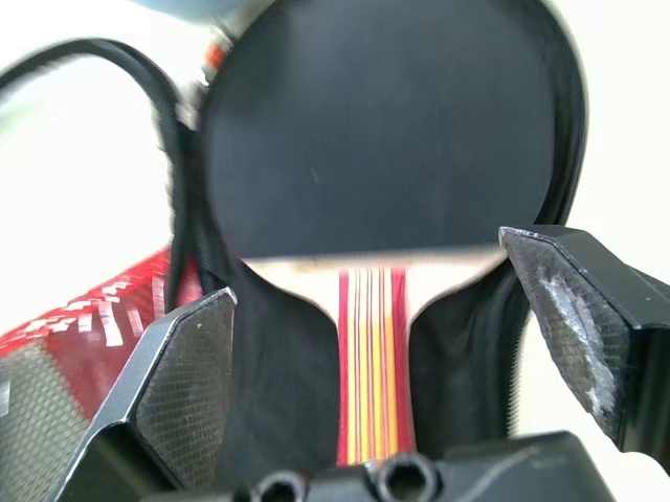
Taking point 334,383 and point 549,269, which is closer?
point 549,269

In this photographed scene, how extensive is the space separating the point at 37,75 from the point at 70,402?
185mm

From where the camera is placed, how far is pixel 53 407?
7.02 inches

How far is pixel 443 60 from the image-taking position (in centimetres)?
19.0

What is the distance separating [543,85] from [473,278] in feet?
0.311

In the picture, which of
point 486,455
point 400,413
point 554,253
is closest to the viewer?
point 486,455

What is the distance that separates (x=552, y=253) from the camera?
7.9 centimetres

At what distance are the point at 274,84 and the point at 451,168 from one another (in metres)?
0.096

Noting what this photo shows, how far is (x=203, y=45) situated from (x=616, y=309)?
0.764 ft

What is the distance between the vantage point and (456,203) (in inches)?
6.72

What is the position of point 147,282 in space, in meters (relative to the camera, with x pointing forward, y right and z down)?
(0.189, -0.084, 0.015)

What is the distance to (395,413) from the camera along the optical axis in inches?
5.81

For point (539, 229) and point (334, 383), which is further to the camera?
point (334, 383)

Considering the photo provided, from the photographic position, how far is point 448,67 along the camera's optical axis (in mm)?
189

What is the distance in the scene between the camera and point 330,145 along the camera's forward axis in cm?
19.0

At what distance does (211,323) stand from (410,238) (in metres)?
0.099

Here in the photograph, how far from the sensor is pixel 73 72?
9.11 inches

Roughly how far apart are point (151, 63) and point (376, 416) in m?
0.215

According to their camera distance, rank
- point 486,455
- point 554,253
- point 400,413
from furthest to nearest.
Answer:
point 400,413
point 554,253
point 486,455

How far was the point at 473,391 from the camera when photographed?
154 millimetres

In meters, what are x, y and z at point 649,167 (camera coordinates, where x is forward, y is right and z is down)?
(0.181, 0.142, -0.037)

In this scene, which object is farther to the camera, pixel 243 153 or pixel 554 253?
pixel 243 153

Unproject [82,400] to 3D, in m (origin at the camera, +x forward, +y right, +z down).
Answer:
(0.177, -0.107, 0.065)
